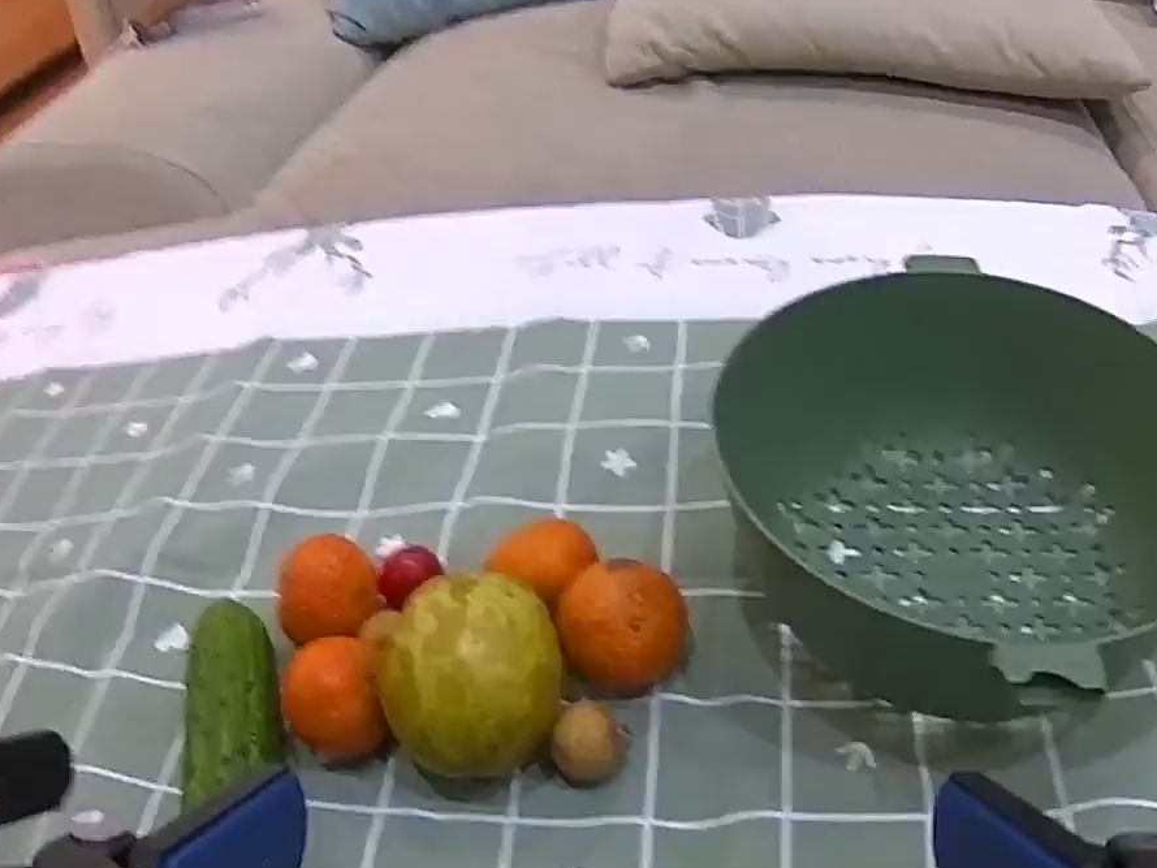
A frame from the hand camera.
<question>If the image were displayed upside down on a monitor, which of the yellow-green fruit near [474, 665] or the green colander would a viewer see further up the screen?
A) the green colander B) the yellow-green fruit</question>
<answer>B)</answer>
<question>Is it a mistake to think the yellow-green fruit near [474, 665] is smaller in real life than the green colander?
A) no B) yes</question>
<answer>A)</answer>
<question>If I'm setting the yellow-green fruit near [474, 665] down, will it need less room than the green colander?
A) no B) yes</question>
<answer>B)</answer>
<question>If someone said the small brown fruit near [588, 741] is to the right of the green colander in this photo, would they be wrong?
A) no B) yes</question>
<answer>B)</answer>
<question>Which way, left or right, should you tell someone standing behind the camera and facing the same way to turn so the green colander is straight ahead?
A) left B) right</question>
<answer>B)</answer>
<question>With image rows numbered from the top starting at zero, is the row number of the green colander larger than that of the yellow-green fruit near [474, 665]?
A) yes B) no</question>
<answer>B)</answer>
